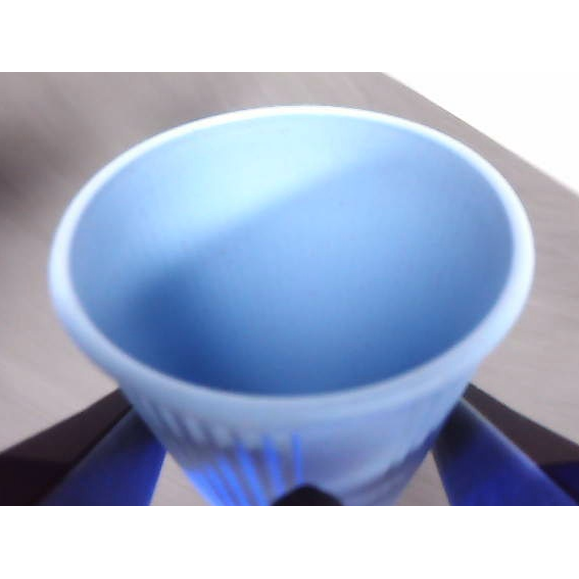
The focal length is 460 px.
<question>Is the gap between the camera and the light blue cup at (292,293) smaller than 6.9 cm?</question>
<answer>No</answer>
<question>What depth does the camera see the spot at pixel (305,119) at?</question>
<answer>10.1 cm</answer>
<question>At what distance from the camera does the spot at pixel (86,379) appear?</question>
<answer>34.1 cm</answer>
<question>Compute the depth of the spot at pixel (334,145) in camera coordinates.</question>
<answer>10.4 cm</answer>
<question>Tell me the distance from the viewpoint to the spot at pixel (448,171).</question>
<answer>8.9 cm</answer>
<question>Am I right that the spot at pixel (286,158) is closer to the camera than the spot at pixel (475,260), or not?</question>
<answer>No</answer>
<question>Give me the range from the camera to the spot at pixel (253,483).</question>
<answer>7.4 cm</answer>
